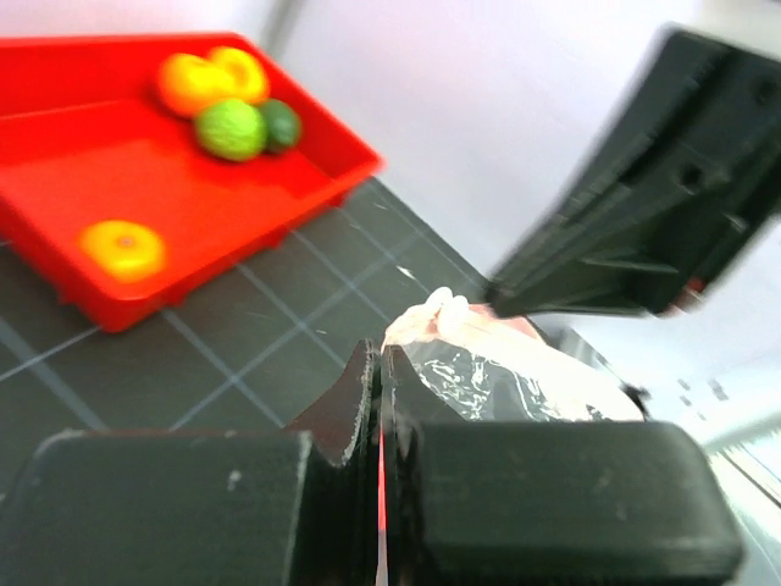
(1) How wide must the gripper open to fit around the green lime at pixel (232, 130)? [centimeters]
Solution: 8.1 centimeters
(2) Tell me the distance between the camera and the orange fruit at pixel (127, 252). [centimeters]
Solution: 38.9 centimeters
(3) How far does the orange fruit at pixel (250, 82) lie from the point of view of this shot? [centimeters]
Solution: 64.7 centimeters
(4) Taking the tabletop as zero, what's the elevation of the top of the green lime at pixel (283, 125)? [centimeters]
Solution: 6.6 centimeters
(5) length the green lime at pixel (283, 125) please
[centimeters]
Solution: 6.9 centimeters
